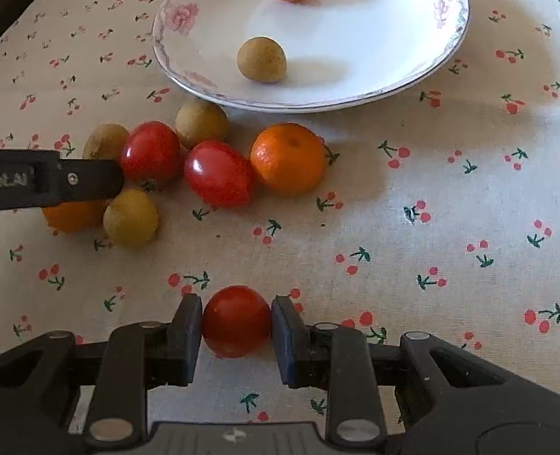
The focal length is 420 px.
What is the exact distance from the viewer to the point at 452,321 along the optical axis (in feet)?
0.528

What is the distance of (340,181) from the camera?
195 millimetres

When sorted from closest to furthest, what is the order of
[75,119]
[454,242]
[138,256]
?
[454,242], [138,256], [75,119]

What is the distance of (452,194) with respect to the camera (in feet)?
0.597

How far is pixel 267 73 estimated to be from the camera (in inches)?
8.25

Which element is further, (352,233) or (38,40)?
(38,40)

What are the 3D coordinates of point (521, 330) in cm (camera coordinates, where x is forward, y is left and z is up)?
(15.3, -10.2, -4.3)

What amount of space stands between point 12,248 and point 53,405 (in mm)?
186

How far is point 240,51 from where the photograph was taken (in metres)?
0.209

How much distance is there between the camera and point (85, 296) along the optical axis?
19.2cm

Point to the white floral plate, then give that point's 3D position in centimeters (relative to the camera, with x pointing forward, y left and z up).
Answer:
(388, 54), at (21.4, -6.1, 9.4)

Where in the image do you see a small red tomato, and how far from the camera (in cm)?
[237,320], 13.1 cm

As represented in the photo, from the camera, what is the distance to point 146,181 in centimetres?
19.9

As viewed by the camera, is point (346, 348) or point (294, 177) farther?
point (294, 177)

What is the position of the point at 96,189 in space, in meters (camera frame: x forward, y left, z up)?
(0.176, 0.082, 0.017)

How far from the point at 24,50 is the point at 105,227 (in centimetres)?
23.2

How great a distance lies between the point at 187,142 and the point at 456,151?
0.431 feet

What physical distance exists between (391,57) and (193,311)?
0.561 ft

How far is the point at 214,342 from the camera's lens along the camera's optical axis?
13.3 centimetres
